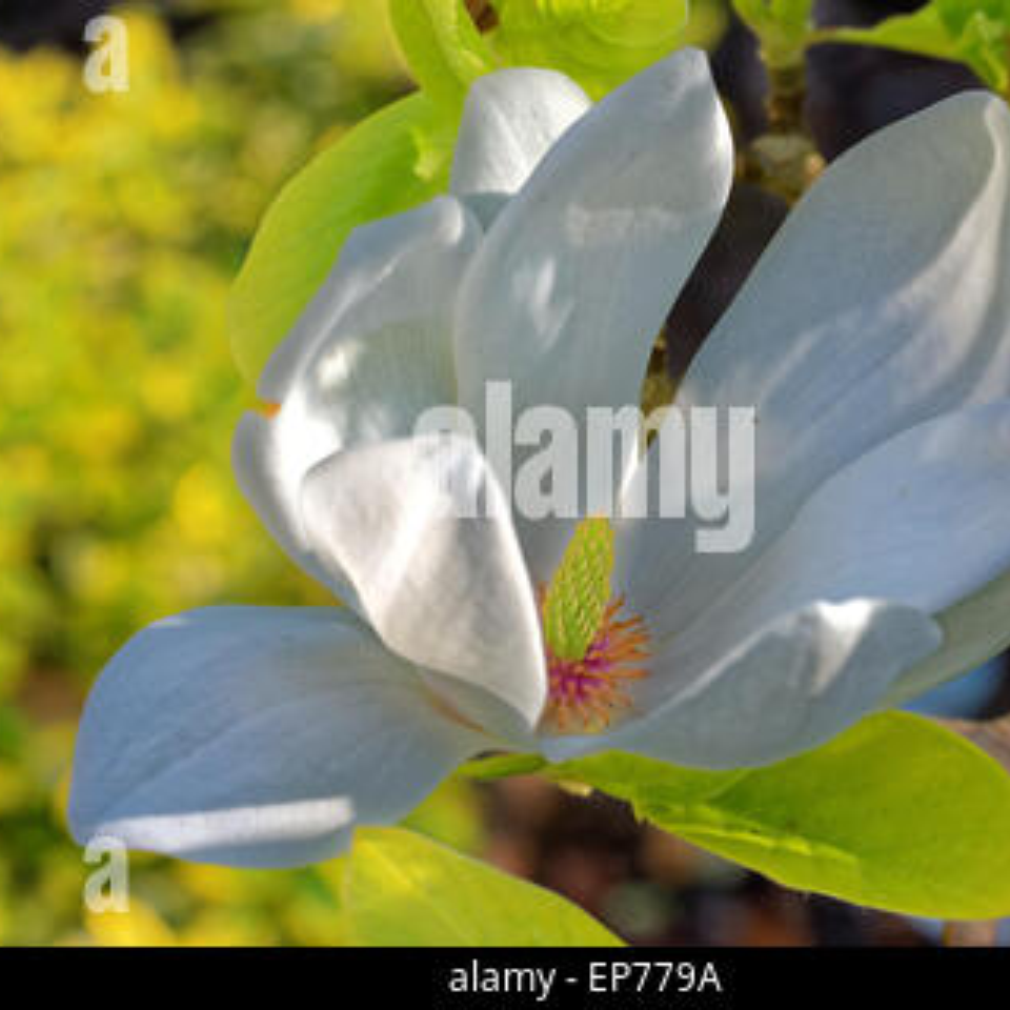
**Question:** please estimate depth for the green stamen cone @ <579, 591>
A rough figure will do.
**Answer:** Maybe 0.39 m.

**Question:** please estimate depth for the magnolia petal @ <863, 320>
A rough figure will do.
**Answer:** Maybe 0.36 m.

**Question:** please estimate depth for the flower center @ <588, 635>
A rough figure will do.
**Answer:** Maybe 0.40 m.

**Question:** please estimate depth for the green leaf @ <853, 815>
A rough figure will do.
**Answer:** Maybe 0.33 m.

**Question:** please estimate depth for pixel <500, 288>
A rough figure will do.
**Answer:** Maybe 0.35 m.

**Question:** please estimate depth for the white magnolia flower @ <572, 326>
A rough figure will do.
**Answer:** Maybe 0.36 m.

